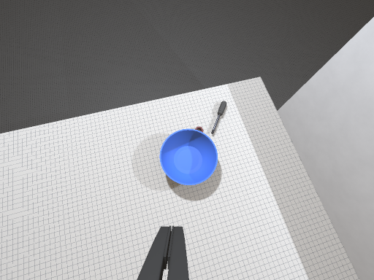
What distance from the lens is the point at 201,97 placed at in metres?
0.513

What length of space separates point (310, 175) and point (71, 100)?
148.4cm

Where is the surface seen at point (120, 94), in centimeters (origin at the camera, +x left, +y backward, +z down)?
(47.3, -137.1, -32.6)

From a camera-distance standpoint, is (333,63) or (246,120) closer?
(246,120)

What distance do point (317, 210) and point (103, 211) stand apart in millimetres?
469

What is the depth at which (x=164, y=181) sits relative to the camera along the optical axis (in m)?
0.434

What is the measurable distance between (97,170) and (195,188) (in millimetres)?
225

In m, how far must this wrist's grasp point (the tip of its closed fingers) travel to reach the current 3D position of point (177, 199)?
0.291

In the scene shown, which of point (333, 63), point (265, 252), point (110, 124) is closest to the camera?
point (265, 252)

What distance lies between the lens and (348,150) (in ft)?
1.977

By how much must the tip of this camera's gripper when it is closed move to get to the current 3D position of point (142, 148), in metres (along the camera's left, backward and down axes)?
(0.096, -0.318, -0.044)

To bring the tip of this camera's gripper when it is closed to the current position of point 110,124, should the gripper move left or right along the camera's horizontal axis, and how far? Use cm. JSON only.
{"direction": "left", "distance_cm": 17.8}

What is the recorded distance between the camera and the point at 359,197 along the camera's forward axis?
60.9 centimetres

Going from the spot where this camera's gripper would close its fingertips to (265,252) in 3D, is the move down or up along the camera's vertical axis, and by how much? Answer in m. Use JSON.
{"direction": "down", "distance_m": 0.166}

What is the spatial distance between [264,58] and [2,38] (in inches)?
80.93

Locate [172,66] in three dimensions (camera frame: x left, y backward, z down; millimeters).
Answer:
(110, -1475, -565)

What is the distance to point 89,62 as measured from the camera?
145.2cm

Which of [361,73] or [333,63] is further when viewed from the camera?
[333,63]

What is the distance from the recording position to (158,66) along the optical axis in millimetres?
1469

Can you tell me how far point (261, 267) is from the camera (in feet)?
1.265

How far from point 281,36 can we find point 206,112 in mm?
1588

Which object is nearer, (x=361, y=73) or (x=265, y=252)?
(x=265, y=252)

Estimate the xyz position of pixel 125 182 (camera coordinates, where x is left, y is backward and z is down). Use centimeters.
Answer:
(13.6, -42.9, 9.6)

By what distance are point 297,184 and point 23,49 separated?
78.19 inches

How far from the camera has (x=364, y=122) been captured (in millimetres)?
536

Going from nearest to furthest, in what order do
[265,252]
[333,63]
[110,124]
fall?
[265,252] < [110,124] < [333,63]

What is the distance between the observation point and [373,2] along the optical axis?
1.847m
